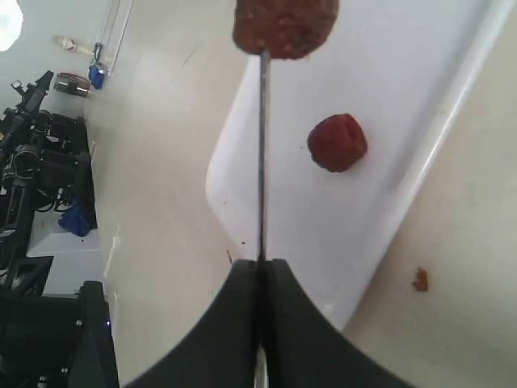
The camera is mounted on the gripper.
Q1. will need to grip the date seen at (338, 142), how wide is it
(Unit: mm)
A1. That'd be about 26 millimetres.

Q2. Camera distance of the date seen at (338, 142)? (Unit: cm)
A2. Approximately 18 centimetres.

